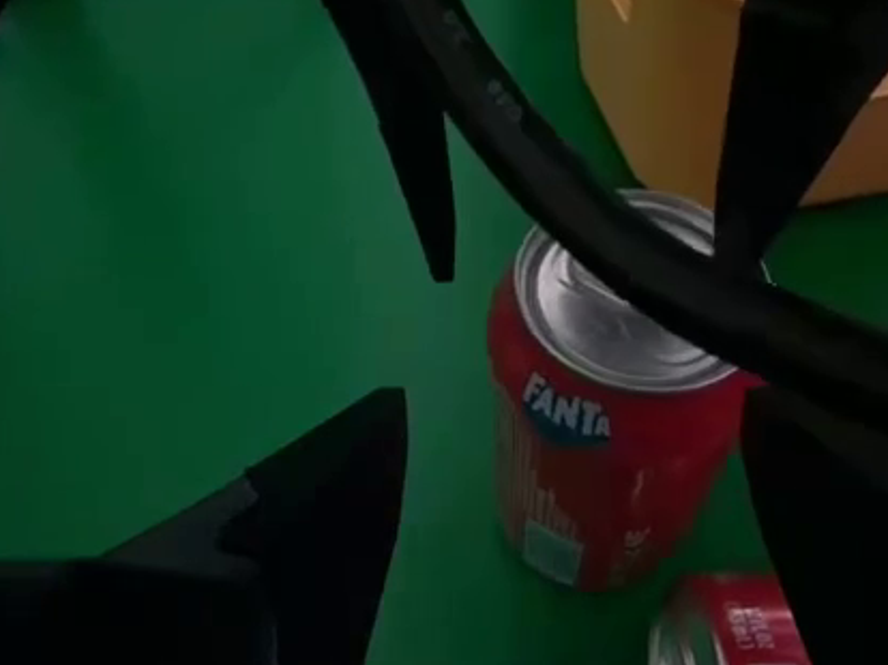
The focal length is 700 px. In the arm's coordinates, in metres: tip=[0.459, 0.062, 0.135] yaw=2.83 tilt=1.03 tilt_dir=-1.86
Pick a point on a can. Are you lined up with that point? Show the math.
Can: pixel (618, 400)
Spot straight below the gripper: (544, 631)
Offset right in the image ≈ 0.014 m
Offset up in the image ≈ 0.019 m
Image right, in the arm's axes = (cos(yaw), sin(yaw)) = (cos(2.83), sin(2.83)) = (-0.952, 0.307)
Image up, in the arm's axes = (-sin(yaw), cos(yaw)) = (-0.307, -0.952)
Move = offset right * image right + offset up * image up = 0.014 * (-0.952, 0.307) + 0.019 * (-0.307, -0.952) = (-0.019, -0.014) m
New position = tip + move = (0.459, 0.062) + (-0.019, -0.014) = (0.440, 0.048) m
Distance to move = sqrt((-0.019)^2 + (-0.014)^2) = 0.024 m
Lined up (within 0.02 m)? 0.024 >= 0.02, so no
